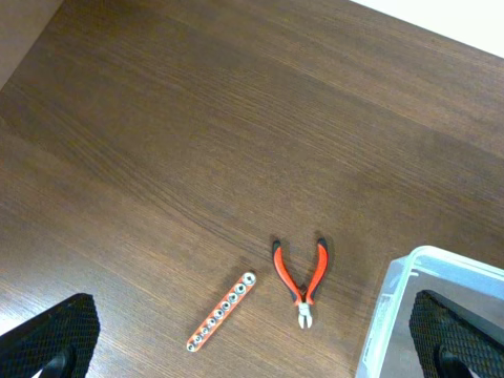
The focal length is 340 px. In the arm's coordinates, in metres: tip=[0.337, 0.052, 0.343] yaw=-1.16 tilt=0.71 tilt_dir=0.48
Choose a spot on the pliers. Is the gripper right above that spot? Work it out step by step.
Pliers: at (301, 293)
Going straight down, the gripper lands at: (270, 284)
Gap right in the image ~ 0.040 m
Gap up in the image ~ -0.011 m
Image right, in the arm's axes = (cos(yaw), sin(yaw)) = (cos(-1.16), sin(-1.16)) = (0.399, -0.917)
Image up, in the arm's axes = (-sin(yaw), cos(yaw)) = (0.917, 0.399)
Move = gap right * image right + gap up * image up = 0.040 * (0.399, -0.917) + (-0.011) * (0.917, 0.399) = (0.006, -0.041) m
Target = tip + move = (0.337, 0.052) + (0.006, -0.041) = (0.343, 0.011) m
Length of the move = sqrt(0.006**2 + (-0.041)**2) = 0.041 m
Lined up (within 0.02 m)? 0.041 >= 0.02, so no
